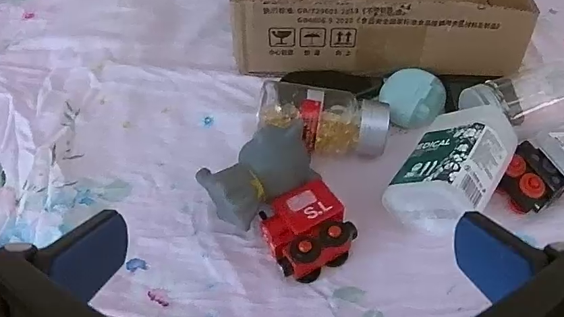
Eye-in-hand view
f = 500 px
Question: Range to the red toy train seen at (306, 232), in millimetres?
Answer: 290 millimetres

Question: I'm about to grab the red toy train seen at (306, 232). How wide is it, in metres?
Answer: 0.050 metres

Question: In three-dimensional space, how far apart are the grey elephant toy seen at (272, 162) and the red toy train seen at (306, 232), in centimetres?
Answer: 4.8 centimetres

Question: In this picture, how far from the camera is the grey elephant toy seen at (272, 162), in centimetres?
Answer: 30.8 centimetres

